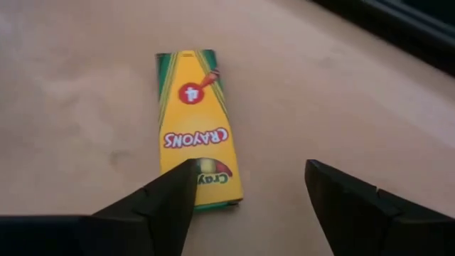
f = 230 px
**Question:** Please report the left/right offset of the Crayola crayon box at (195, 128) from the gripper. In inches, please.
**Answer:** Around 1.1 inches to the left.

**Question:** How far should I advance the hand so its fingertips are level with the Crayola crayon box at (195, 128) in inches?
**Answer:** That'd be 0.3 inches.

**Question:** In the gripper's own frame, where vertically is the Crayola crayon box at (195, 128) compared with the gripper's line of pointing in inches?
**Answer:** That's 0.7 inches up, gripper frame.

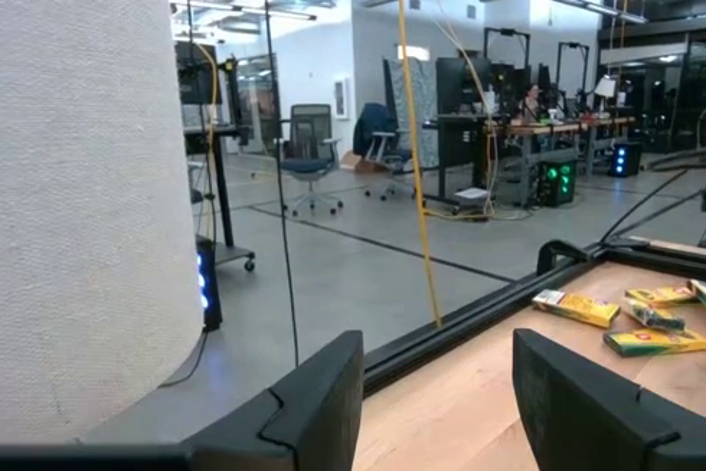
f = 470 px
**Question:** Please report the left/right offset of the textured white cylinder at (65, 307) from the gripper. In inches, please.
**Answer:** Around 4.0 inches to the left.

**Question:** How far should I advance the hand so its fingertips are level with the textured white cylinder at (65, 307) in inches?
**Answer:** That'd be 0.9 inches.

